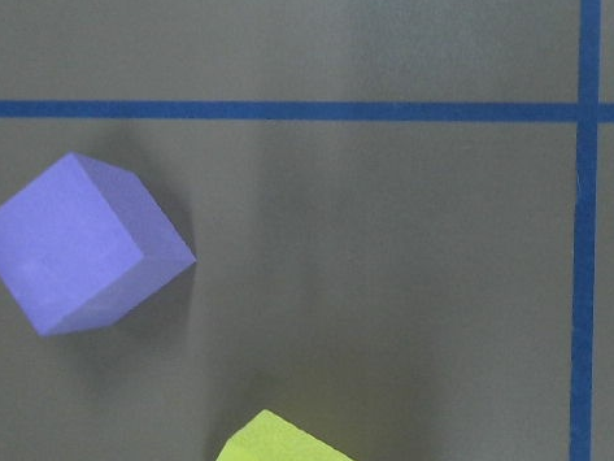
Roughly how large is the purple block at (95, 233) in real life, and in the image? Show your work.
True span ≈ 8.1 cm
Opposite edges: (13, 294), (149, 194)
Span in pixels = sqrt((149 - 13)^2 + (294 - 194)^2) = 169 px
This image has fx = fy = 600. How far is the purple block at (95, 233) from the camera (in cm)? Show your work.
Distance from the camera = focal length * true span / span in pixels = 600 * 8.1 / 169 = 28.8 cm
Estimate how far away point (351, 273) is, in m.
0.31
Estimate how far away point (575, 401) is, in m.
0.30
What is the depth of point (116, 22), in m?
0.33
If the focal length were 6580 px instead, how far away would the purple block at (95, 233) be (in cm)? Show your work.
Distance from the camera = focal length * true span / span in pixels = 6580 * 8.1 / 169 = 315.4 cm
